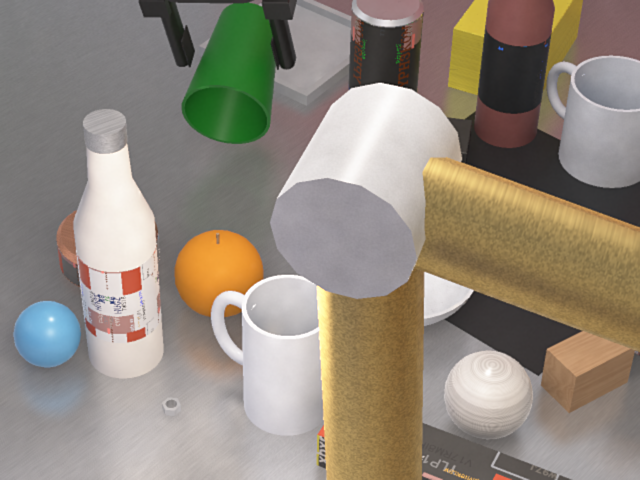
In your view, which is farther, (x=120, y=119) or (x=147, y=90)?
(x=147, y=90)

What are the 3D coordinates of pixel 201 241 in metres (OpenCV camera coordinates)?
(-0.095, 0.001, 1.204)

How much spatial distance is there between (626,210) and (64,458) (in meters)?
0.551

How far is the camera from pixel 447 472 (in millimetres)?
1069

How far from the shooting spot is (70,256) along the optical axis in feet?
4.053

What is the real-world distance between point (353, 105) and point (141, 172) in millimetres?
736

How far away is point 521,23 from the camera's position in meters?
1.315

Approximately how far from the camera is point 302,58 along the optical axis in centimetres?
150.5

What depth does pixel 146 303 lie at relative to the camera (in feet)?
3.733

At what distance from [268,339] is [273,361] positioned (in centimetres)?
2.2

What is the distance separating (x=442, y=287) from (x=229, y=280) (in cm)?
18.7

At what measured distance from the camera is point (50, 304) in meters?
1.168

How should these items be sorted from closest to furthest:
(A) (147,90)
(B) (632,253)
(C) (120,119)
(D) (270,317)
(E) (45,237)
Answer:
(B) (632,253) → (C) (120,119) → (D) (270,317) → (E) (45,237) → (A) (147,90)

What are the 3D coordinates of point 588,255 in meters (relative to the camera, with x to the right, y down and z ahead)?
(0.112, 0.006, 0.626)

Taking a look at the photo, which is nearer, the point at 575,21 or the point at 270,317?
the point at 270,317

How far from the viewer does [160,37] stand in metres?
1.533

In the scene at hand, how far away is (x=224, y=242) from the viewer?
47.27 inches
